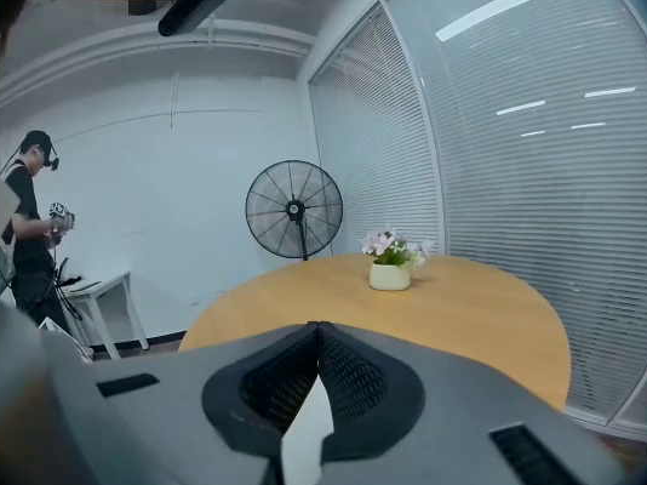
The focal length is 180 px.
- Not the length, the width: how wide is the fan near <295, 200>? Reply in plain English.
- I'd say 75.6 cm.
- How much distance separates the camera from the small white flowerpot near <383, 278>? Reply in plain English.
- Roughly 50.7 cm from the viewpoint.
